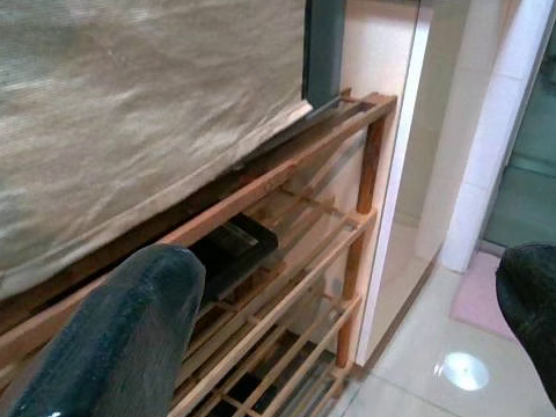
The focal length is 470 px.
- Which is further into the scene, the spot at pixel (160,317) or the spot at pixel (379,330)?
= spot at pixel (379,330)
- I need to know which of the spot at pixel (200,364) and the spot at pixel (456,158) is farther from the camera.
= spot at pixel (456,158)
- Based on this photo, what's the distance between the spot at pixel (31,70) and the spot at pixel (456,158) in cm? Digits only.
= 85
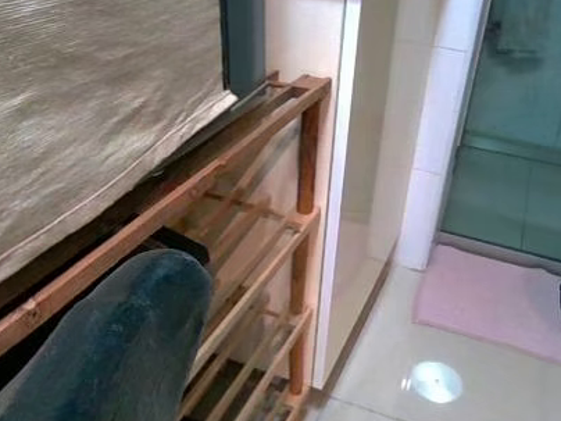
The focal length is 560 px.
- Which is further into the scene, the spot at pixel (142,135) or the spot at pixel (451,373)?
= spot at pixel (451,373)
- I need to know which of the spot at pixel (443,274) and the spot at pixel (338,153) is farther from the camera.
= spot at pixel (443,274)
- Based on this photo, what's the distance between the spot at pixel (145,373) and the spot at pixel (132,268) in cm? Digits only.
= 2
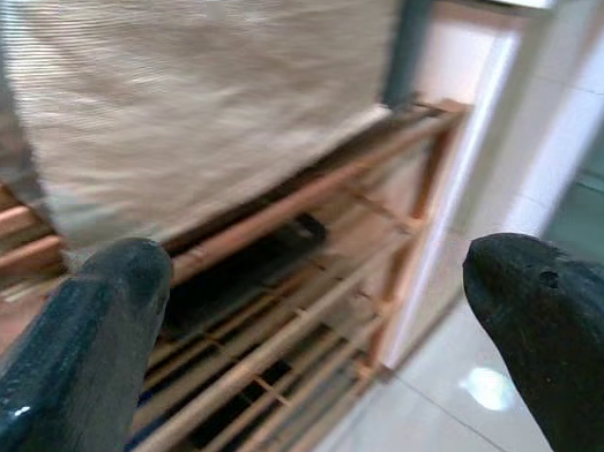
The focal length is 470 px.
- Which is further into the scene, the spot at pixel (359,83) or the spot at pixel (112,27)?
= spot at pixel (359,83)
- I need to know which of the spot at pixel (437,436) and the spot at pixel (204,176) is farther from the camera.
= spot at pixel (437,436)
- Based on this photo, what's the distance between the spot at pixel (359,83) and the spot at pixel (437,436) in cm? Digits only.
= 73
